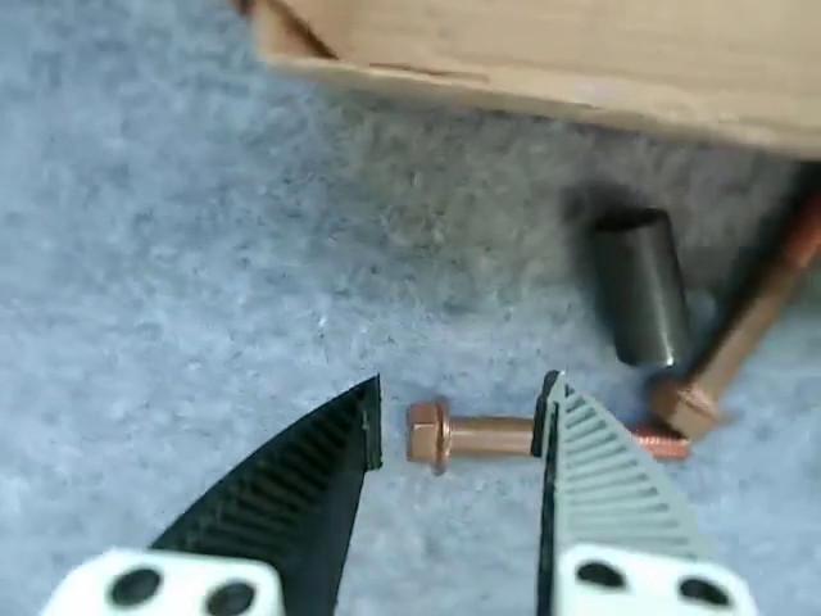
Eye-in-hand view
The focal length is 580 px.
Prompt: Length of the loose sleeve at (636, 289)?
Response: Approx. 3.8 cm.

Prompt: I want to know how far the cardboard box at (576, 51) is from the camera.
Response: Approx. 11.7 cm.

